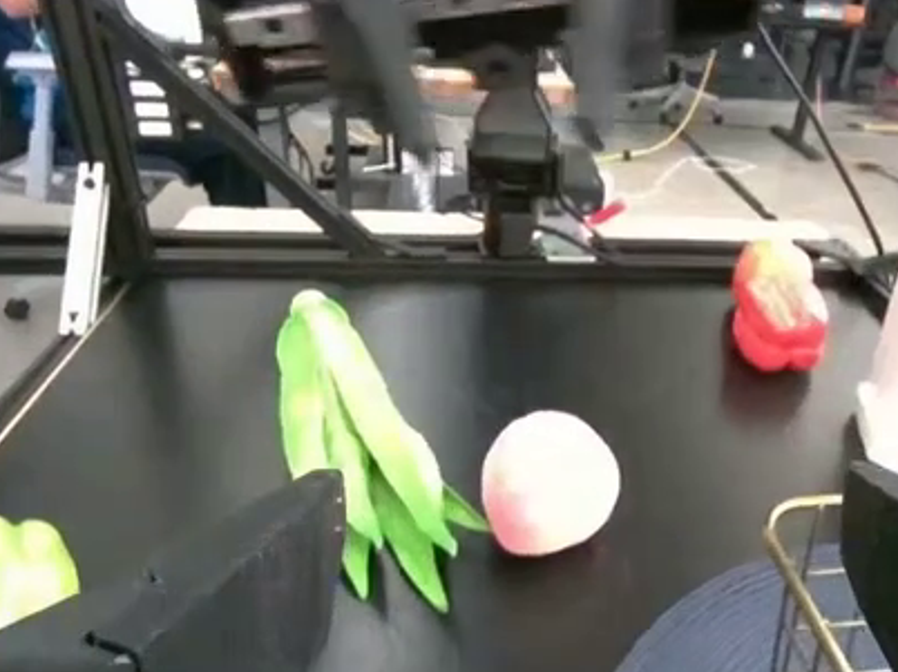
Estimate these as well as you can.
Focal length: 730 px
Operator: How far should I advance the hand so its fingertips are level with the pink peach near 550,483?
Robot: 243 millimeters
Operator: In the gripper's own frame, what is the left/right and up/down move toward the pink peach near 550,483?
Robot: left by 4 millimeters and down by 128 millimeters
